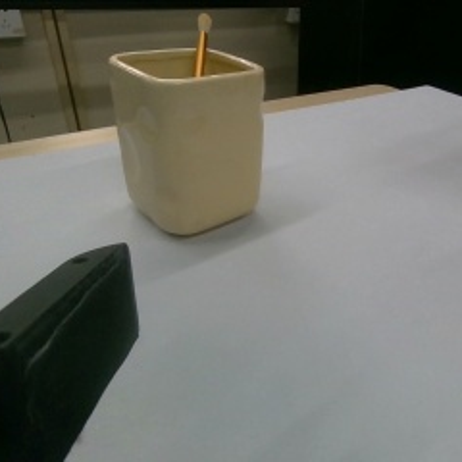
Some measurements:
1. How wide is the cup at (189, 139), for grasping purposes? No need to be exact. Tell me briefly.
The estimated width of the cup at (189, 139) is 10 cm.
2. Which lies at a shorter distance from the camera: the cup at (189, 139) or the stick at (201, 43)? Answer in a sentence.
In the comparison between the cup at (189, 139) and the stick at (201, 43), the closer to the camera is the cup.
